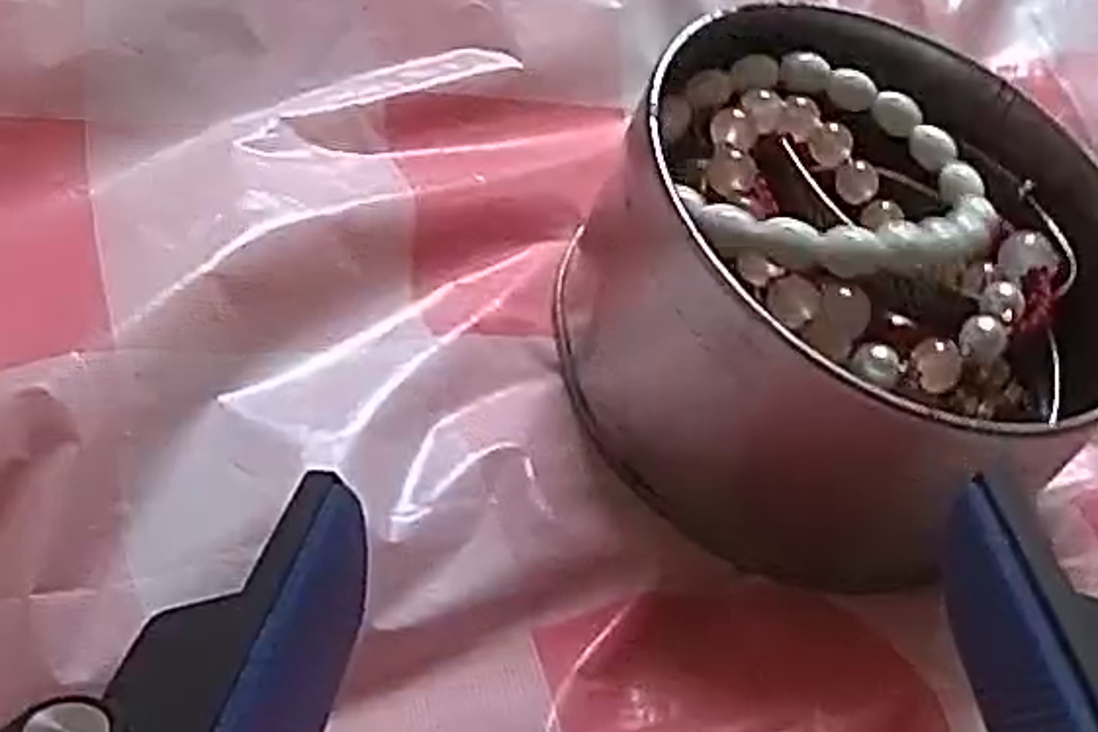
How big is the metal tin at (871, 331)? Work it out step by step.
Physical span ≈ 8.5 cm
Endpoints: (634, 105), (1033, 486)
Span in the image = √((1033 − 634)² + (486 − 105)²) = 552 px
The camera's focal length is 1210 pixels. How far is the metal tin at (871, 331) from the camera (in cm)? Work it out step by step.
Depth = focal length × physical span / span in the image = 1210 × 8.5 / 552 = 18.6 cm
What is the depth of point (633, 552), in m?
0.181
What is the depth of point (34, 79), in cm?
18.7
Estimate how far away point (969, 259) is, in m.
0.197
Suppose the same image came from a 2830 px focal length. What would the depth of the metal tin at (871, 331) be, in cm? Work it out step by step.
Depth = focal length × physical span / span in the image = 2830 × 8.5 / 552 = 43.6 cm
